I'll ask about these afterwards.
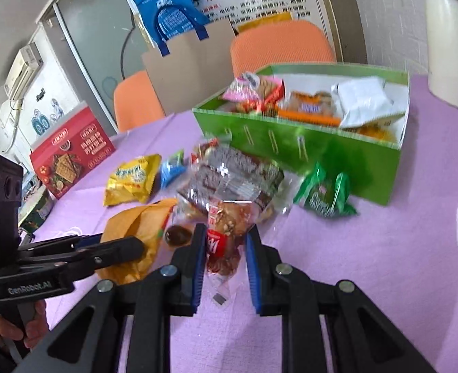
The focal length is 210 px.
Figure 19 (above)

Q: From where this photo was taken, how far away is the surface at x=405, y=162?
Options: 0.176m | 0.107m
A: 0.176m
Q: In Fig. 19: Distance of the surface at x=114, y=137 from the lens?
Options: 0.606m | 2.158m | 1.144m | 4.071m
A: 0.606m
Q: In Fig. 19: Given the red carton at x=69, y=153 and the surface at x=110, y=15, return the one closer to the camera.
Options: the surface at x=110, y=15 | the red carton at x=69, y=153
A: the red carton at x=69, y=153
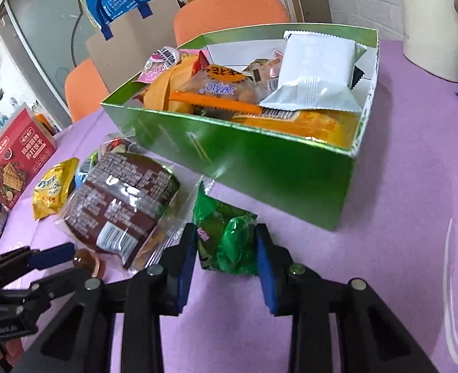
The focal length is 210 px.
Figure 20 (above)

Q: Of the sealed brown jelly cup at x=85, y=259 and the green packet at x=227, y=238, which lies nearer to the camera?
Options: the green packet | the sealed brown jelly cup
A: the green packet
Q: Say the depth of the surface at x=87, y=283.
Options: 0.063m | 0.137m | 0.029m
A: 0.063m
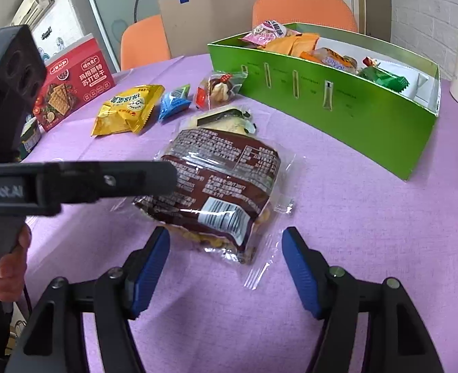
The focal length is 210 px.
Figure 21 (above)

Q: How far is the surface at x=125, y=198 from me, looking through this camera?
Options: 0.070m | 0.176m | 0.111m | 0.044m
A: 0.176m
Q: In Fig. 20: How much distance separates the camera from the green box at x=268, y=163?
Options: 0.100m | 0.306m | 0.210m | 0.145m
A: 0.100m
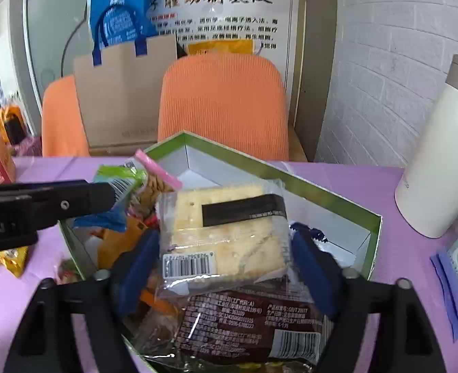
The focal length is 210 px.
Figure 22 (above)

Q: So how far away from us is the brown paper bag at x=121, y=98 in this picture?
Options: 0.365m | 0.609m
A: 0.609m
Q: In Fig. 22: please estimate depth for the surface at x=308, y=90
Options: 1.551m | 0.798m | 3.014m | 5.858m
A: 0.798m
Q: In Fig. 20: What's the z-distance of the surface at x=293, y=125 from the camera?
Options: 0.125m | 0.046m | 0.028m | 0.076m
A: 0.125m
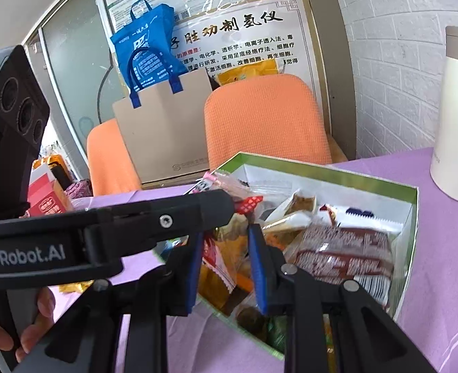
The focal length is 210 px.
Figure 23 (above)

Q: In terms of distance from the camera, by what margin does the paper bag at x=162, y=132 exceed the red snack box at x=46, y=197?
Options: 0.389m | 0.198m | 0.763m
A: 0.389m
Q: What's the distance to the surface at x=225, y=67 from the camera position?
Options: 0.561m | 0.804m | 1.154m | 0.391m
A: 0.804m
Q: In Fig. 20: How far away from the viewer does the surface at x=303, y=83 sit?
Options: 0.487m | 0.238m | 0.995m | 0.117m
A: 0.117m
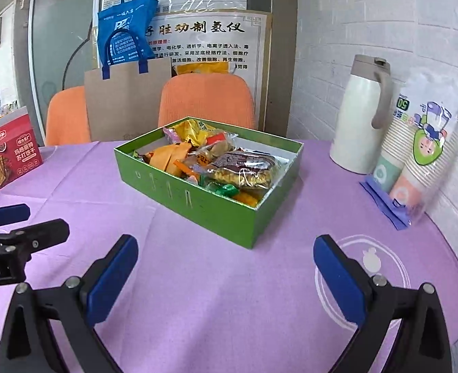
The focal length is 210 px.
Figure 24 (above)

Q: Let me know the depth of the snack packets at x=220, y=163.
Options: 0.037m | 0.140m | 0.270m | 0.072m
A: 0.270m
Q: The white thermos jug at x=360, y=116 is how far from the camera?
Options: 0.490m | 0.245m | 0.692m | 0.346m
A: 0.346m
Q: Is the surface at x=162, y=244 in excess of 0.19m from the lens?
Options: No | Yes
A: Yes
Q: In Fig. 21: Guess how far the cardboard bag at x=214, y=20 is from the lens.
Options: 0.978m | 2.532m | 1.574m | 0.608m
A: 0.608m
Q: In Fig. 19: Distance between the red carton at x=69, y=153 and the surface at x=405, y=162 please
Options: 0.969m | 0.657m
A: 0.657m
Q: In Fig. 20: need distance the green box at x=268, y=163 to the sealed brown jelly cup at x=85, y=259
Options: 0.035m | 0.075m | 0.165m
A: 0.165m
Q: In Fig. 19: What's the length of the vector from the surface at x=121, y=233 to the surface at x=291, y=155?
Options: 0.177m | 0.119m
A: 0.177m
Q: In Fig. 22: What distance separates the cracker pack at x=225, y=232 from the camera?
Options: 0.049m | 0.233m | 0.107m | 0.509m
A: 0.107m
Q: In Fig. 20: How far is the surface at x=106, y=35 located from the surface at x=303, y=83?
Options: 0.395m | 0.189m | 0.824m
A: 0.824m
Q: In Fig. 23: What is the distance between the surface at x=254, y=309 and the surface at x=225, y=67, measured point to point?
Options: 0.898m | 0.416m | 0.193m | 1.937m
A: 0.898m
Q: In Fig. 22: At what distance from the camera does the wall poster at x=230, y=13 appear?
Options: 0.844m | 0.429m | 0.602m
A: 0.602m
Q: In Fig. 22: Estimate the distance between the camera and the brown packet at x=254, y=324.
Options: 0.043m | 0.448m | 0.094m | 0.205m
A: 0.094m
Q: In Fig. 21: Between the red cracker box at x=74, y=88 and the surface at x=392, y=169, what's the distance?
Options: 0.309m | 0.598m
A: 0.598m
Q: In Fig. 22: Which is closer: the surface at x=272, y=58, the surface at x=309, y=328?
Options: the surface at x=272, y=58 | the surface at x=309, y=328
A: the surface at x=309, y=328
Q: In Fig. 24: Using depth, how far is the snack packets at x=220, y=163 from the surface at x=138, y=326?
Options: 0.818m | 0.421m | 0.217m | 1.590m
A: 0.217m
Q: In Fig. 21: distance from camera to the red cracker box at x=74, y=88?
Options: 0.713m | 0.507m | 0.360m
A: 0.360m
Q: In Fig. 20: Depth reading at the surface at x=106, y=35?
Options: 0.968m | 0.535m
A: 0.535m
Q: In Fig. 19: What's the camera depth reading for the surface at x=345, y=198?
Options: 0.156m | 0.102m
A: 0.156m
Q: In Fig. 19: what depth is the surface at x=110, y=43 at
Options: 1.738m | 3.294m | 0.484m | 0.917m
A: 0.917m
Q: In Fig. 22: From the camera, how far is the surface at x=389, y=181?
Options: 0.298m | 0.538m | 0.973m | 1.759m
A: 0.298m
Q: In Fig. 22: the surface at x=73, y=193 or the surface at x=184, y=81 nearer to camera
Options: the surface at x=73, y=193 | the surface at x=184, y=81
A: the surface at x=73, y=193
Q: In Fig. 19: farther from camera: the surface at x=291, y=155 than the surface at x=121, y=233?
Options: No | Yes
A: Yes
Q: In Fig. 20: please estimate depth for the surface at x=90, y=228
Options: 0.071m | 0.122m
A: 0.122m
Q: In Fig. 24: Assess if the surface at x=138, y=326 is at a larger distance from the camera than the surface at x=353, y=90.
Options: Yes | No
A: No
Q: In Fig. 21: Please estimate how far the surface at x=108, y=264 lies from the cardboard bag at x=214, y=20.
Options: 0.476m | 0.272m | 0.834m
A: 0.834m
